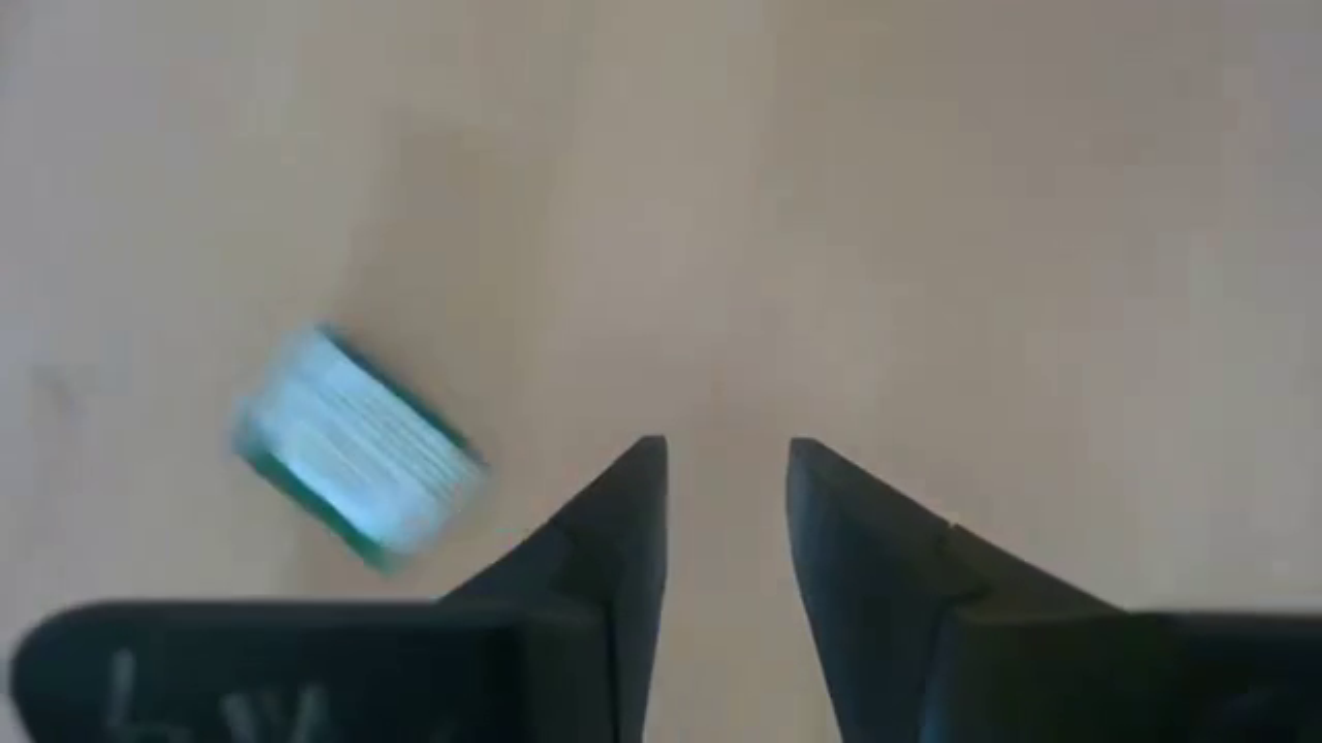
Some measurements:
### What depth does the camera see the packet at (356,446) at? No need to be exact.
16 centimetres

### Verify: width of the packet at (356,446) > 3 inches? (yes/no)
no

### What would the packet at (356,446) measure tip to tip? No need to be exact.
6 centimetres

